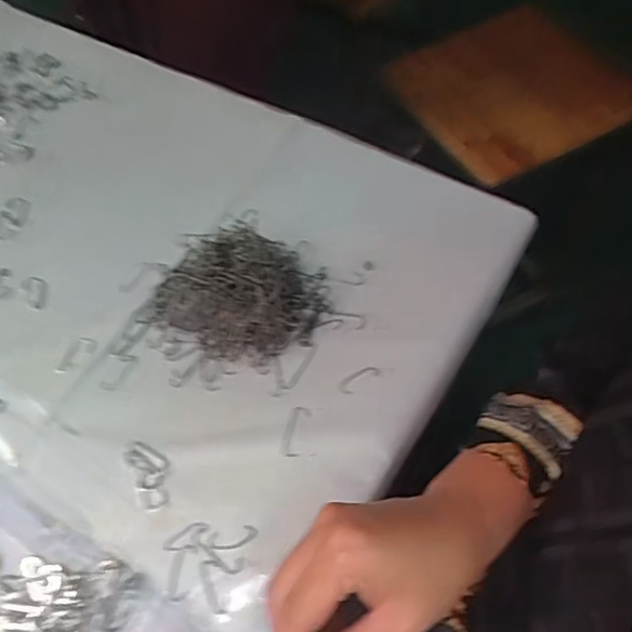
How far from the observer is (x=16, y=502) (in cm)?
46.7

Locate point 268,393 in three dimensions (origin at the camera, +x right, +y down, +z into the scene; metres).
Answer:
(-0.039, 0.064, 0.505)

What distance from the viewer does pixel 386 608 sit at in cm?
28.2

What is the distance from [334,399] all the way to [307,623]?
0.235 m

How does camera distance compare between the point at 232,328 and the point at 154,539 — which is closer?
the point at 154,539

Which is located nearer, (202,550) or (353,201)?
(202,550)

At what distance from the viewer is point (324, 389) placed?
19.87 inches

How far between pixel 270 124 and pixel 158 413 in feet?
1.188

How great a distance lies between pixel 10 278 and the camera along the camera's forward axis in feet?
1.903

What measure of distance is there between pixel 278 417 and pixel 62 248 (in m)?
0.282

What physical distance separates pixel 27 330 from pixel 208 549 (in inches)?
10.39

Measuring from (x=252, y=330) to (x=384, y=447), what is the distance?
0.145m

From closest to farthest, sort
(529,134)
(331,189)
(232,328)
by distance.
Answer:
(232,328), (331,189), (529,134)

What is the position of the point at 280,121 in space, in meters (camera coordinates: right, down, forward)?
(-0.040, -0.219, 0.684)

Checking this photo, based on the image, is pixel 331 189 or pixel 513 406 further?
pixel 331 189

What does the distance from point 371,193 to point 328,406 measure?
10.21 inches

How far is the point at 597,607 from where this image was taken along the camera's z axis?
0.277 m

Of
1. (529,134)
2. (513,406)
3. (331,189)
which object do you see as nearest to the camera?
(513,406)

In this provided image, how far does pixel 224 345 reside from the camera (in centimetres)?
52.1

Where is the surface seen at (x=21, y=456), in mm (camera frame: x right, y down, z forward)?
(-237, 113, 487)

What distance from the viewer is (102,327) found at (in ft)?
1.794

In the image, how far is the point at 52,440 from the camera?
494mm

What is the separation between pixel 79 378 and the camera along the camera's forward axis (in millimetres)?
522
